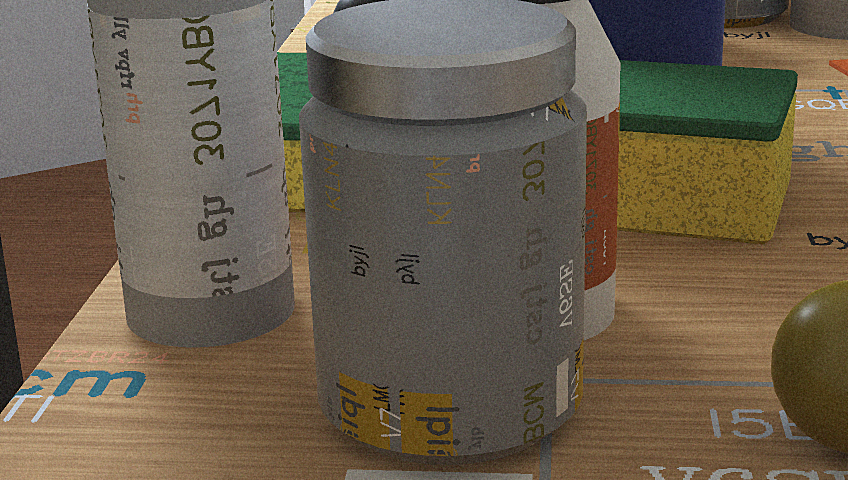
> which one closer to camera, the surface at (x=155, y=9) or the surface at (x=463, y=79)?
surface at (x=463, y=79)
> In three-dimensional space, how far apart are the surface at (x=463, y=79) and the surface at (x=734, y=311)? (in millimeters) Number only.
146
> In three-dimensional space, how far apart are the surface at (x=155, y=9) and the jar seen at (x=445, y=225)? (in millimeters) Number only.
105
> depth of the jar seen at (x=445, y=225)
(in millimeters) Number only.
294
